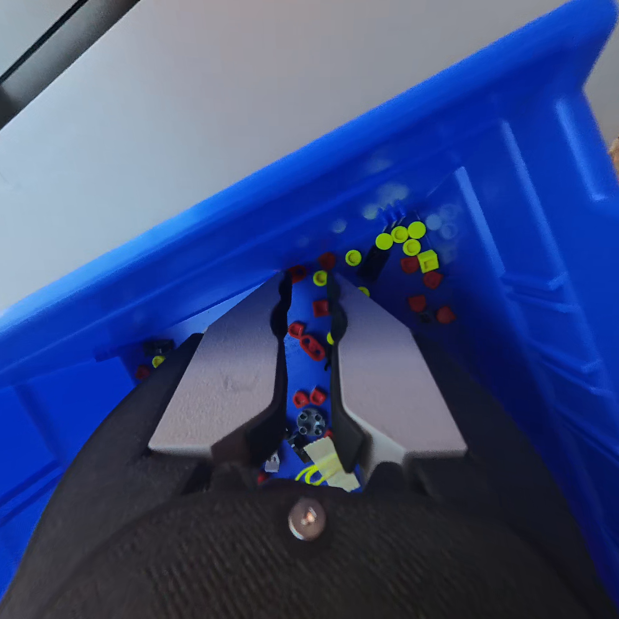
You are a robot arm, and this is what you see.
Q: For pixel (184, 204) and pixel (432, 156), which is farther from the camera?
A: Pixel (184, 204)
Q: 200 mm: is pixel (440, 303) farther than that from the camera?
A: No
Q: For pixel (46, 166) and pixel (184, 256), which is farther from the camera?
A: Pixel (46, 166)
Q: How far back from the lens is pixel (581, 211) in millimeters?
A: 61 mm
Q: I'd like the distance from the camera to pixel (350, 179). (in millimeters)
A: 66 mm
